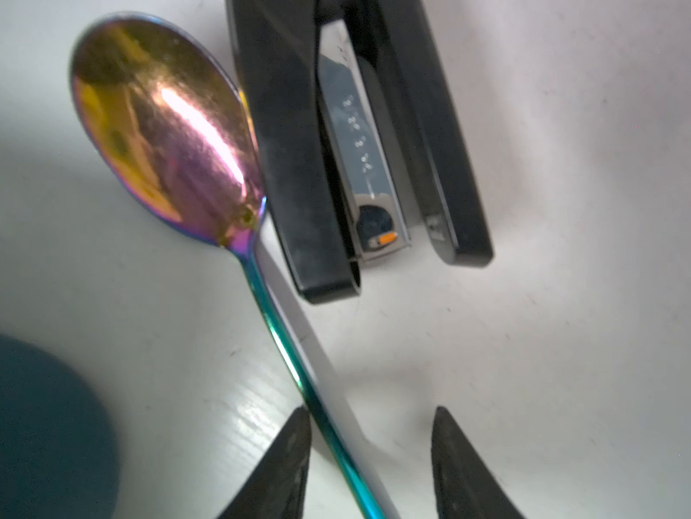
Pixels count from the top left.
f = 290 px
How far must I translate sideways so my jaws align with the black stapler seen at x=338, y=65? left by 6 mm
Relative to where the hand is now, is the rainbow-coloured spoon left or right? left
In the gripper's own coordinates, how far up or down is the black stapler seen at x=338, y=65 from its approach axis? up by 95 mm
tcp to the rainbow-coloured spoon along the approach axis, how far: around 16 mm
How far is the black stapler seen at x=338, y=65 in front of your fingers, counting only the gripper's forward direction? around 15 mm
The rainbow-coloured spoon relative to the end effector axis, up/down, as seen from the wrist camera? up by 87 mm
